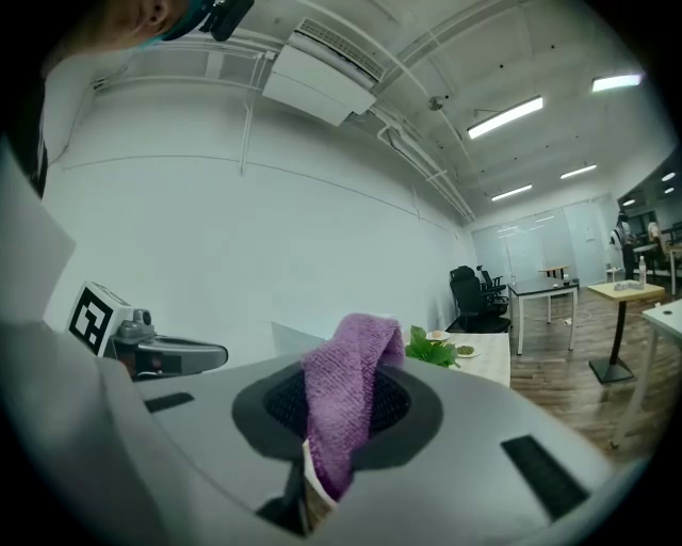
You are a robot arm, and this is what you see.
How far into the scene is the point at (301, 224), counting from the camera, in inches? 47.7
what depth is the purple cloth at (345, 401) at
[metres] 0.057
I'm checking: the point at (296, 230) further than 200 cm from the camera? No
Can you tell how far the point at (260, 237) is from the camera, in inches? 39.8
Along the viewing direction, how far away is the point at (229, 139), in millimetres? 915
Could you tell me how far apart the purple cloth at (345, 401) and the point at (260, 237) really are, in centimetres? 113.2
